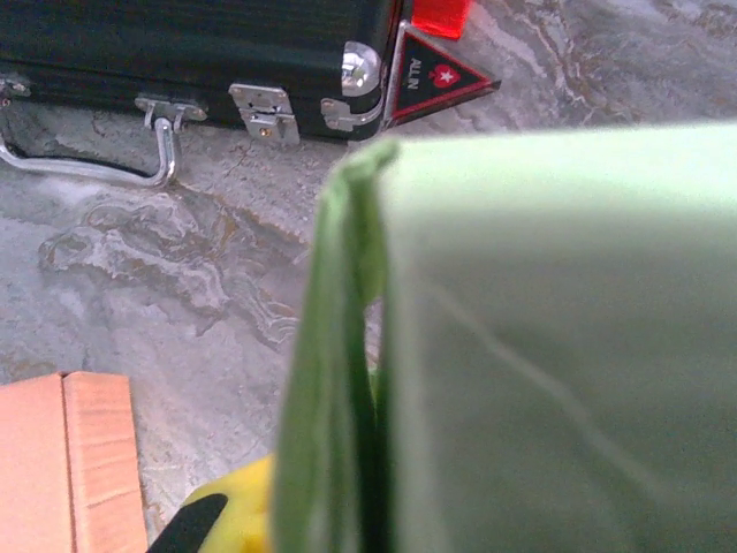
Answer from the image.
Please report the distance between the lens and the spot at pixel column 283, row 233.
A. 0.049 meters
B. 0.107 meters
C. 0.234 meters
C. 0.234 meters
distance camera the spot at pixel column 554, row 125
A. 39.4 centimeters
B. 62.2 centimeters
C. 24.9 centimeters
C. 24.9 centimeters
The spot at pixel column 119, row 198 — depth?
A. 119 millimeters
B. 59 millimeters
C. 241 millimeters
C. 241 millimeters
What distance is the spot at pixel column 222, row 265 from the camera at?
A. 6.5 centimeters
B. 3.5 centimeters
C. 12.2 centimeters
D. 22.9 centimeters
D. 22.9 centimeters
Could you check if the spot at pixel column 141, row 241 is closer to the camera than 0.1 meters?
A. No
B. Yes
A. No
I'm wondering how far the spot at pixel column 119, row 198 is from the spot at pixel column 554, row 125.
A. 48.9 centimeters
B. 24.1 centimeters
B. 24.1 centimeters
